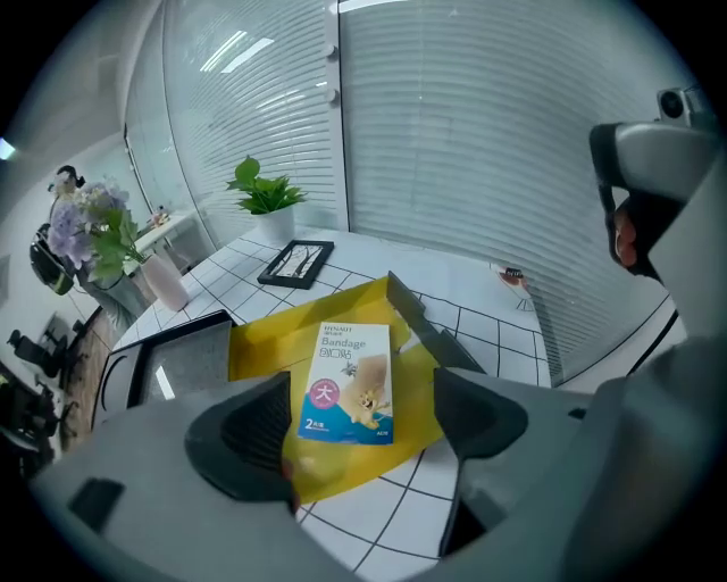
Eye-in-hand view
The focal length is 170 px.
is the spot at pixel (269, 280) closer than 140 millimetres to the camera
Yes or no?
No
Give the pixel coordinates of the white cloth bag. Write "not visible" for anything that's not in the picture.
not visible
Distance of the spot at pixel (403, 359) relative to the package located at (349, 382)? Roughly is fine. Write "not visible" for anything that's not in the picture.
76 millimetres
